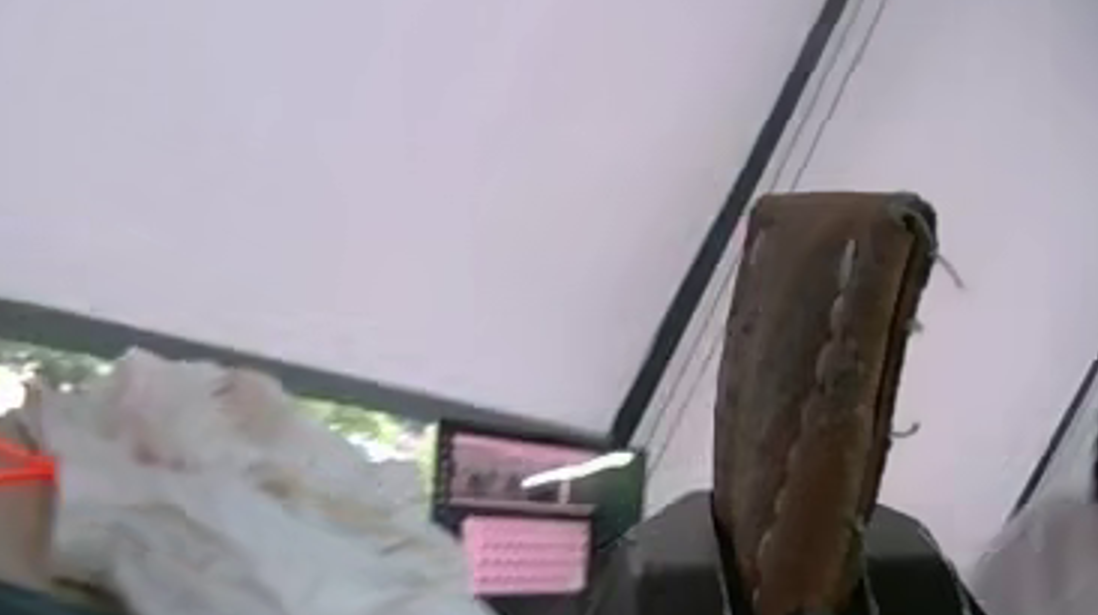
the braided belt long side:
2.7 cm.
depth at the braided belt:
7.2 cm.
